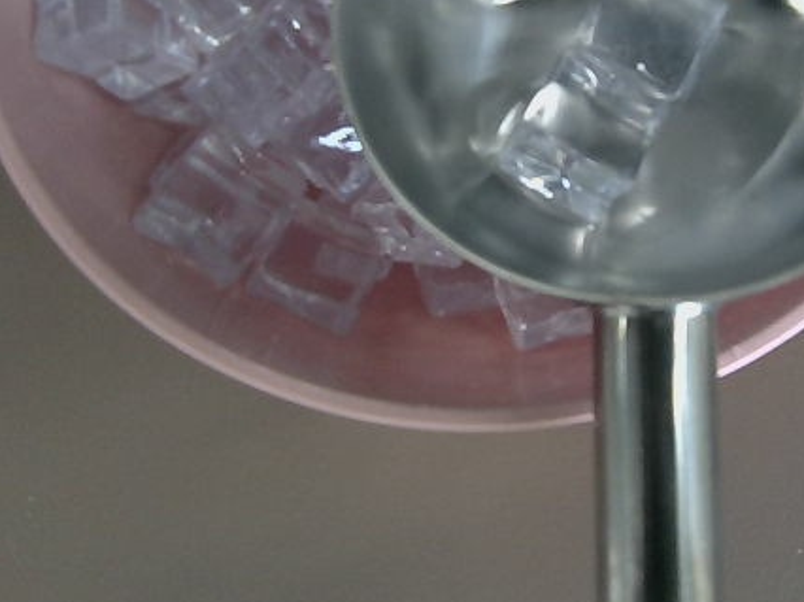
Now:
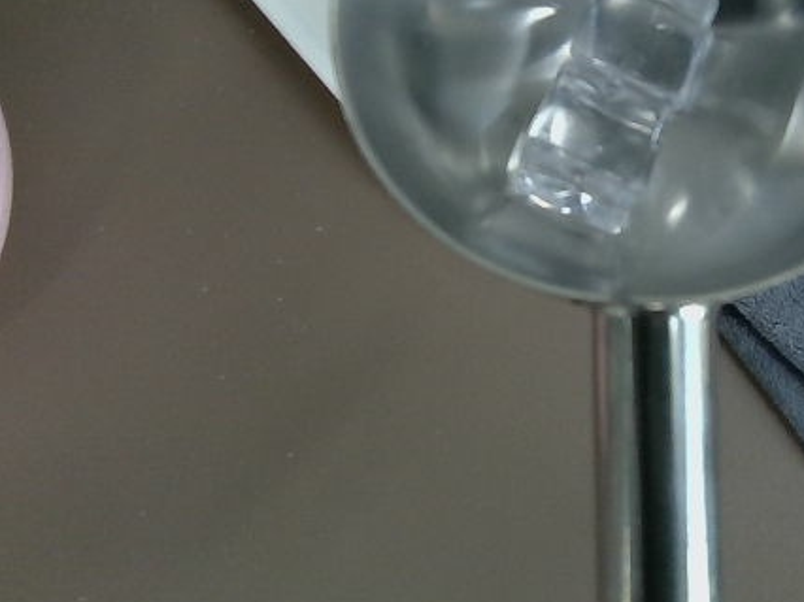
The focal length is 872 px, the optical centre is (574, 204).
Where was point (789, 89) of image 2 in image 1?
moved
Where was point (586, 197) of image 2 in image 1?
moved
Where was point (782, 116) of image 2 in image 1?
moved
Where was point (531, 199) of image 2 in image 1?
moved
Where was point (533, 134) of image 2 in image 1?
moved
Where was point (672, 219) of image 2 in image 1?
moved
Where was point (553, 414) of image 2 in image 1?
out of view
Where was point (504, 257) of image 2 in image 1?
moved
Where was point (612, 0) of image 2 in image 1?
moved
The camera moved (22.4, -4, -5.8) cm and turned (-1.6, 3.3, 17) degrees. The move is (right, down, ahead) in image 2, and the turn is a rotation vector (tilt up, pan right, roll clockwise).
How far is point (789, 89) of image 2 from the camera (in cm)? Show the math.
In image 1: it moved, so can't triangulate
Estimated depth ≈ 17.1 cm
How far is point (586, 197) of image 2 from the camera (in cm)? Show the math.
In image 1: it moved, so can't triangulate
Estimated depth ≈ 14.3 cm
